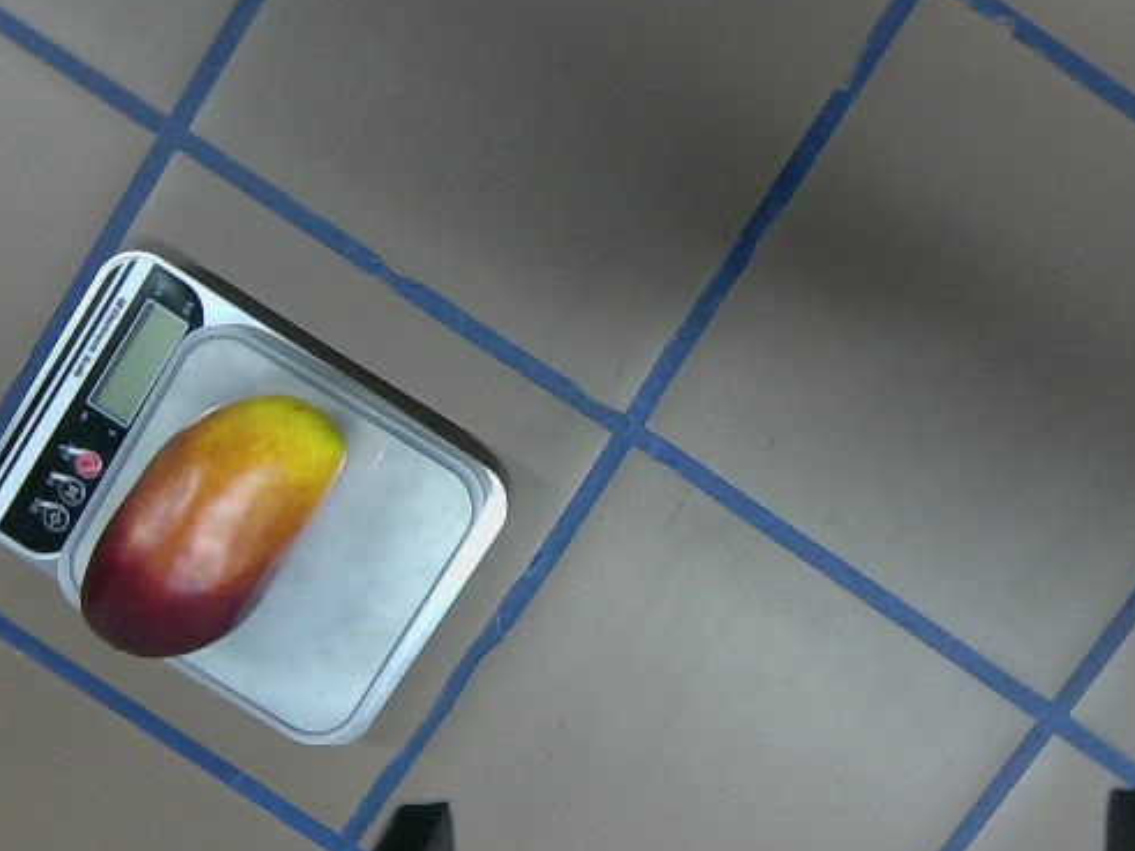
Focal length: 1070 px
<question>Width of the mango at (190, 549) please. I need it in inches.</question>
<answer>About 2.3 inches.</answer>
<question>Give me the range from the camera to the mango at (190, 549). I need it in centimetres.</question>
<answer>About 39.6 centimetres.</answer>
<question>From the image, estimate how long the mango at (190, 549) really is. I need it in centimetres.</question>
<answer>About 11.4 centimetres.</answer>
